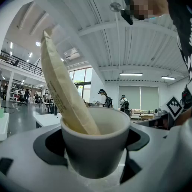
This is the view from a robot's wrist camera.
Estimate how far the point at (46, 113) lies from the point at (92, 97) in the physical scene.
11.2 ft
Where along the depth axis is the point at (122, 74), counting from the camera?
8.3 ft
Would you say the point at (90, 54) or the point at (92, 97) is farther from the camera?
the point at (92, 97)
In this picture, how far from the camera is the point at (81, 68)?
19.8 ft
